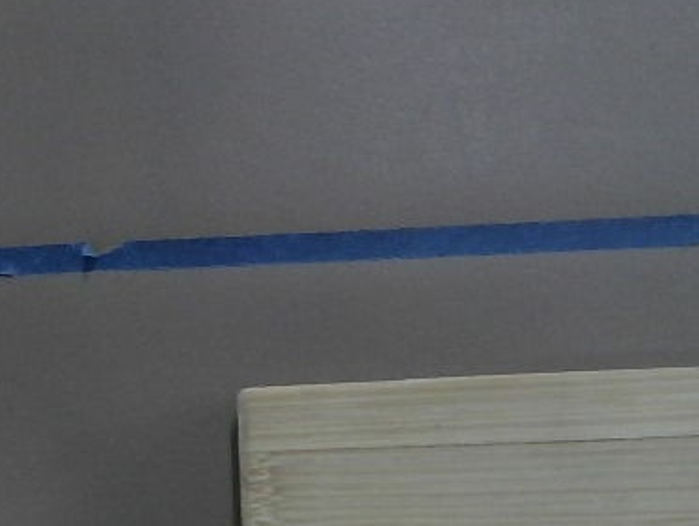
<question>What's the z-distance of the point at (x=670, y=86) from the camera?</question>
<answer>29.7 centimetres</answer>
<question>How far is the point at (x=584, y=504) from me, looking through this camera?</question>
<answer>25.1 centimetres</answer>
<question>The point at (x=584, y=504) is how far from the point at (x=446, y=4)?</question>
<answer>16.7 centimetres</answer>
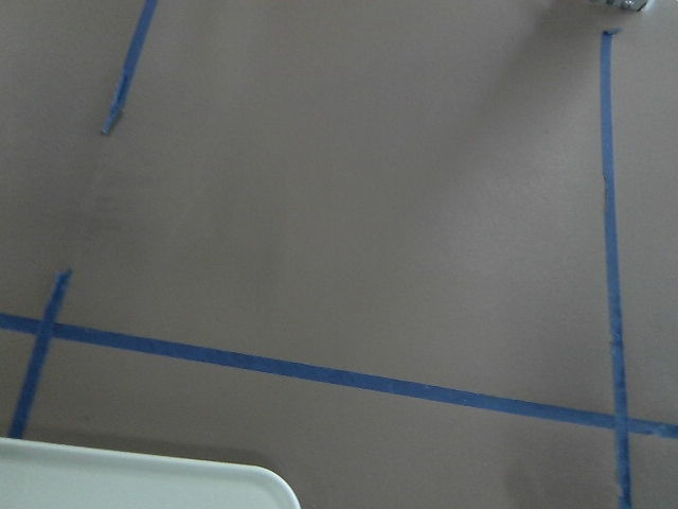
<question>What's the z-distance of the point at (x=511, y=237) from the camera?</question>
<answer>39.3 centimetres</answer>
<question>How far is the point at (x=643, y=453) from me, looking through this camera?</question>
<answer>34.6 centimetres</answer>
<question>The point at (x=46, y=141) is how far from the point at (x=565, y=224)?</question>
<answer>42.4 centimetres</answer>
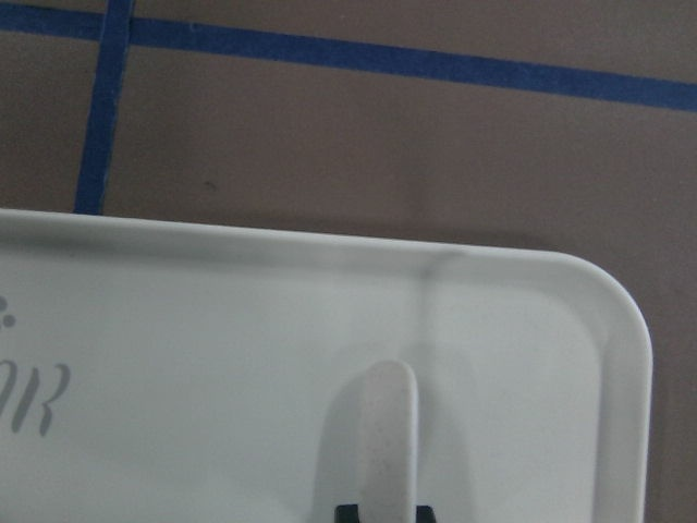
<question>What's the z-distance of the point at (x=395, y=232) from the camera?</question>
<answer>17.1 centimetres</answer>
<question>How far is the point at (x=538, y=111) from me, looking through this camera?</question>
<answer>17.3 centimetres</answer>
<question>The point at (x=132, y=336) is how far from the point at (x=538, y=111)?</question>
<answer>15.5 centimetres</answer>
